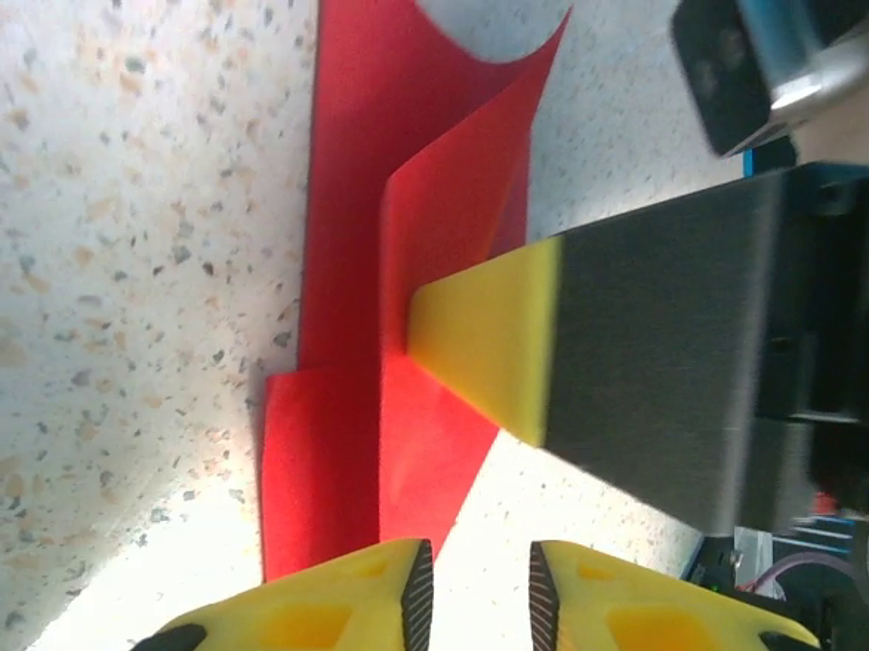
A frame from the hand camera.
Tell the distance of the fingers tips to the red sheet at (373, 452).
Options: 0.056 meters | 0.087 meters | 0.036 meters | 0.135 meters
0.056 meters
